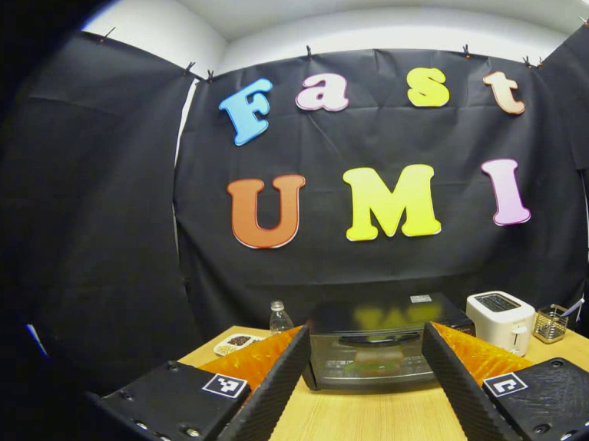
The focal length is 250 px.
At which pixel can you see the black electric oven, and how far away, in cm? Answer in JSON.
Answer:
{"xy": [372, 347], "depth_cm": 36.2}

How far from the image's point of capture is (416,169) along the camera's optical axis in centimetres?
78.0

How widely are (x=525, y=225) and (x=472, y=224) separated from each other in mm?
223

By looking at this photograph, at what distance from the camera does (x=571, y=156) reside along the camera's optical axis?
0.45 meters

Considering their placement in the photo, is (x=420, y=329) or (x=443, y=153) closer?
(x=420, y=329)

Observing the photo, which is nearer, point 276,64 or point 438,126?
point 438,126

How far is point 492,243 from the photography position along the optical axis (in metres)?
0.63

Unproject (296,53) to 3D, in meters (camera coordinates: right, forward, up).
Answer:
(-0.083, 1.134, 1.097)

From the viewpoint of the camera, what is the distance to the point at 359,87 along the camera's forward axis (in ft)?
2.89

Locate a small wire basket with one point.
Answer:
(550, 323)

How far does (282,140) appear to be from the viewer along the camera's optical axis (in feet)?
3.08

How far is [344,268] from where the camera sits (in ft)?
2.66

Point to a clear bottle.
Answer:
(279,317)

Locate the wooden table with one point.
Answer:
[356,432]

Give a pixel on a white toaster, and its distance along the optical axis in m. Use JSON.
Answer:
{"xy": [501, 317], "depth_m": 0.320}

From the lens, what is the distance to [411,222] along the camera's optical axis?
0.77 meters

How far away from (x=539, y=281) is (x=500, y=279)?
0.573 feet

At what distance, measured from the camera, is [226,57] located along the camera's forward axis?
4.601ft

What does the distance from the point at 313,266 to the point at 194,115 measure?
3.195 ft

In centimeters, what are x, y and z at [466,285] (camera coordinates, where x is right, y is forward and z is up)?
(56.4, 65.2, -26.1)

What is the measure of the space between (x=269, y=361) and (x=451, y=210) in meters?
0.84

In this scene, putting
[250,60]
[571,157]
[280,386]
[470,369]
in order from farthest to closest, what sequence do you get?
1. [250,60]
2. [571,157]
3. [280,386]
4. [470,369]
